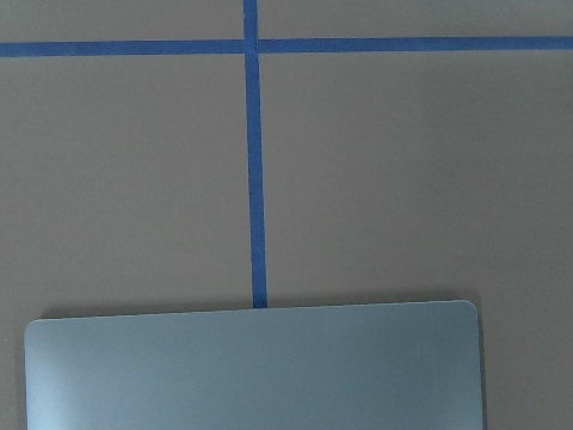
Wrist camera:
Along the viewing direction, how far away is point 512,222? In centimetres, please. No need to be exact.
Its depth is about 40 cm.
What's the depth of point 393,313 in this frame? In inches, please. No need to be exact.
Estimated at 15 in.
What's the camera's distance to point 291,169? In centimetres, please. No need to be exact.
38 cm from the camera.
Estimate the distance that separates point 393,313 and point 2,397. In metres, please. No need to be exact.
Estimated: 0.27 m.
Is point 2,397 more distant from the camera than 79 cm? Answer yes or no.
No
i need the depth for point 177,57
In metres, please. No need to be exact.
0.38 m from the camera.
